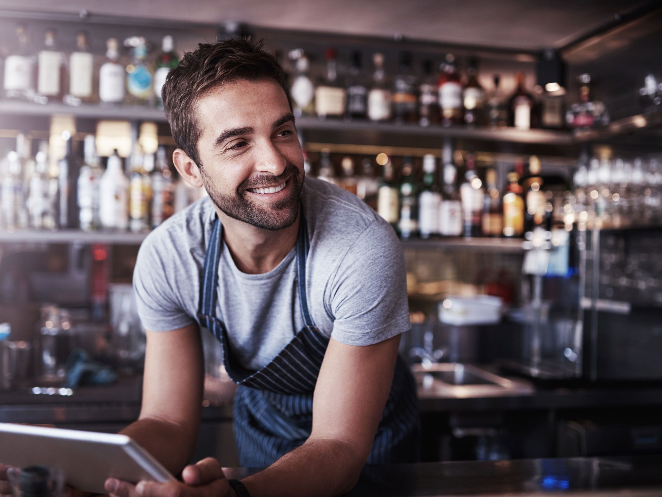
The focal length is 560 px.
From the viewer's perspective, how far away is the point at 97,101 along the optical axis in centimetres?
188

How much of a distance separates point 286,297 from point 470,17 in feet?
4.36

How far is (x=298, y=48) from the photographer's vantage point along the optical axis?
2.06 m

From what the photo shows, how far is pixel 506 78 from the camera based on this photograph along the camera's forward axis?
240cm

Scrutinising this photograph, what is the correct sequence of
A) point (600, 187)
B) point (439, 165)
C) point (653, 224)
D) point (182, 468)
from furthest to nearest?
1. point (439, 165)
2. point (600, 187)
3. point (653, 224)
4. point (182, 468)

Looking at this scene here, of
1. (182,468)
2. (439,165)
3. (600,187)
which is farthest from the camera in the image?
(439,165)

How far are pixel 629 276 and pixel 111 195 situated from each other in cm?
184

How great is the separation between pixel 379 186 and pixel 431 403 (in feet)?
2.86

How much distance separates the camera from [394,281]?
0.94m

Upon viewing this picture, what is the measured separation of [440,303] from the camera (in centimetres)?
246

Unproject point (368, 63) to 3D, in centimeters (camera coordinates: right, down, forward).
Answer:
(14, -72, 219)

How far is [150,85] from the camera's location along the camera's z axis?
75.1 inches

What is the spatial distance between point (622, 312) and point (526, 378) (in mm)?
469

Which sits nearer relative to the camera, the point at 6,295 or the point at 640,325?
the point at 640,325

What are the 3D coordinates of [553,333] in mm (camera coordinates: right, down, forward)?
(856, 329, 2200)

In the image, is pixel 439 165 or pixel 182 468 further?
pixel 439 165

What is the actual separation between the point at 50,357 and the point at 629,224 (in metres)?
1.93

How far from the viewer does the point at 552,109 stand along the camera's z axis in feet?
7.57

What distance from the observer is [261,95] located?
0.91 metres

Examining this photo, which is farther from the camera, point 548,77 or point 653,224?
point 548,77

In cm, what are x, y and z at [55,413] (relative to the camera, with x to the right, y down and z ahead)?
(-76, 45, 152)

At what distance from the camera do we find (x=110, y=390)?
1667 millimetres

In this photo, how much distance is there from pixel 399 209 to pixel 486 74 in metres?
0.71
